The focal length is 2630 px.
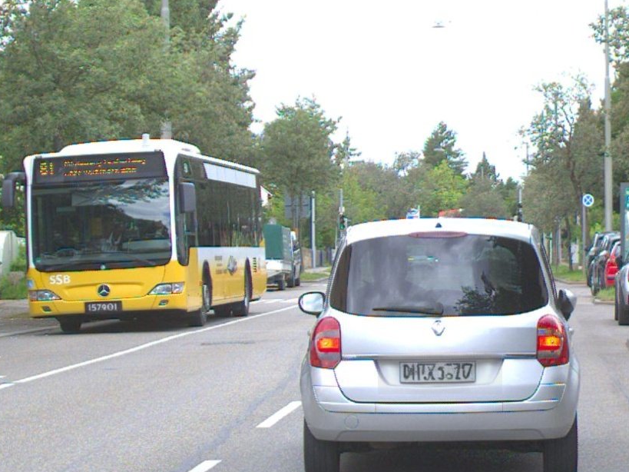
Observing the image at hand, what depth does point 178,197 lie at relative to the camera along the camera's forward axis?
43.9 metres

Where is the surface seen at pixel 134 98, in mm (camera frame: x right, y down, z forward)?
(-3512, -2679, 51712)

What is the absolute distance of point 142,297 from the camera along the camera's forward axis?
4203 centimetres

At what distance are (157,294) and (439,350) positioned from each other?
27.3 metres

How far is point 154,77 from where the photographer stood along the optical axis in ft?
164

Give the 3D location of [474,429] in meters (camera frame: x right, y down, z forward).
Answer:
(0.90, 1.08, 14.78)

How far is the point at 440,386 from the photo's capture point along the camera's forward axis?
48.6ft

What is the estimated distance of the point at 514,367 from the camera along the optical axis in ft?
48.6

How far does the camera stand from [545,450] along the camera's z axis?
15409 mm

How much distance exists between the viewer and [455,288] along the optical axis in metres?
14.9

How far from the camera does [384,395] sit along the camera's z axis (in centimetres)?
1483

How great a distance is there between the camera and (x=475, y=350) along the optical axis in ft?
48.6

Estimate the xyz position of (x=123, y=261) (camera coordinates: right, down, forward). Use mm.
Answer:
(-3052, 409, 42111)
